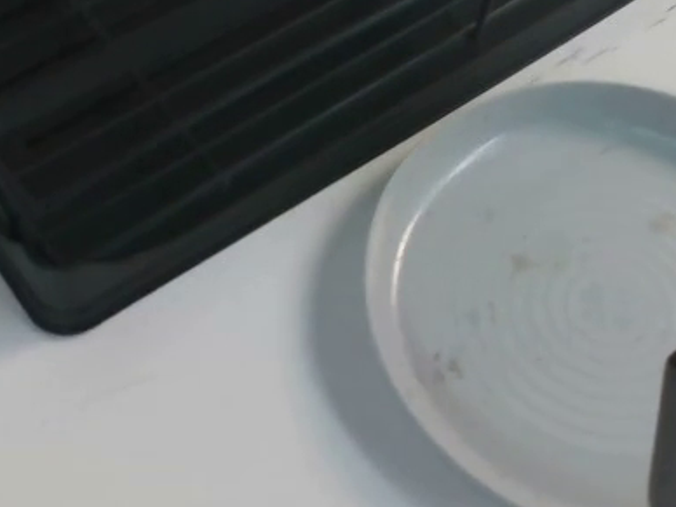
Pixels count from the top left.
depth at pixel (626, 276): 42.8 cm.
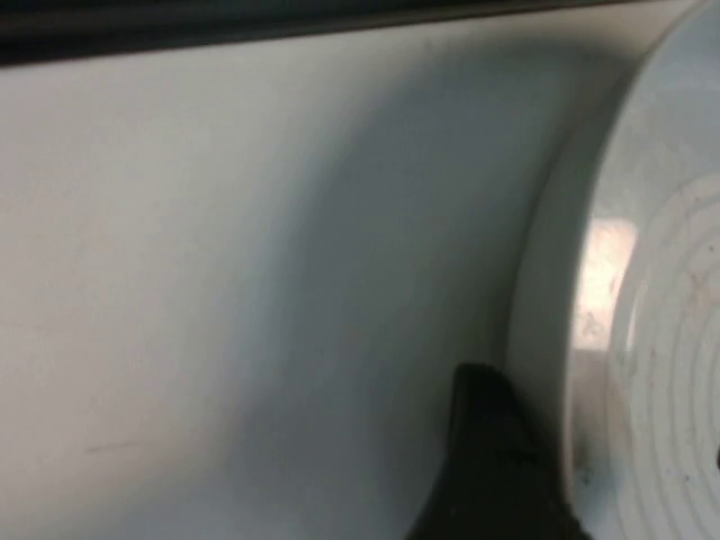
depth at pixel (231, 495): 10.3 cm.
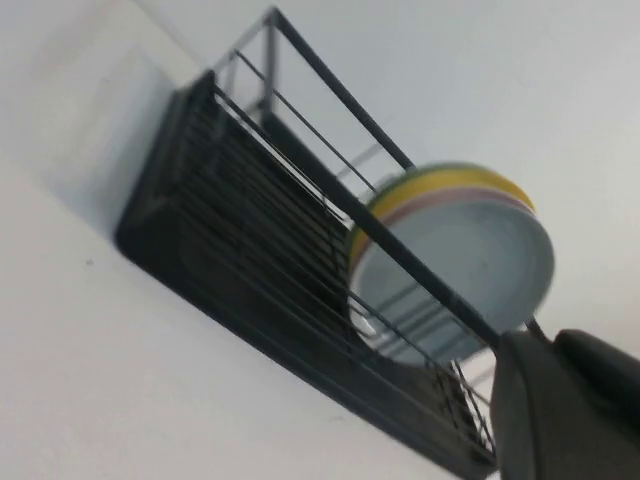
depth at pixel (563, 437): 7.5 cm.
